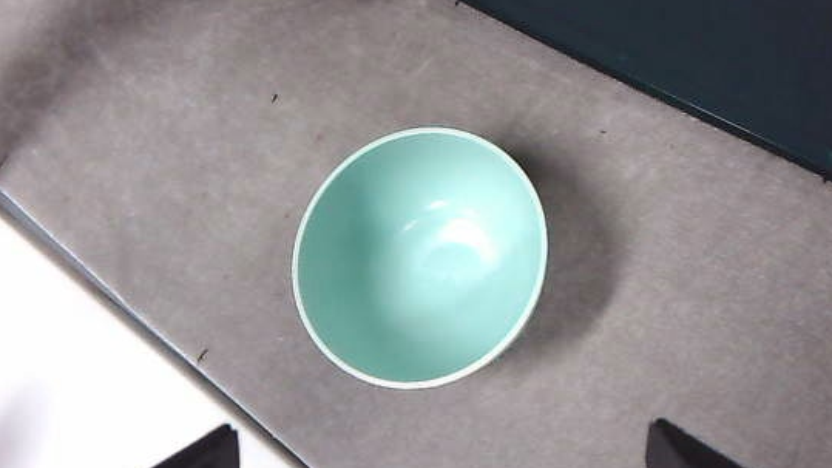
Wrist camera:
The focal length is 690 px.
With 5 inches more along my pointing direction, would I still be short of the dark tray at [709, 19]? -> Yes
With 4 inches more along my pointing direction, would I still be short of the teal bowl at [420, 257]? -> Yes
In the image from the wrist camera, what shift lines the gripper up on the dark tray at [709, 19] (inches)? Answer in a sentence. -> The move is 5.2 inches right and 2.6 inches up.
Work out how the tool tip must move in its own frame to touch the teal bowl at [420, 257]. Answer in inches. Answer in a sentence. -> In gripper coordinates, the offset from the fingertips to the teal bowl at [420, 257] is 0.5 inches left, 2.0 inches down and 9.5 inches forward.
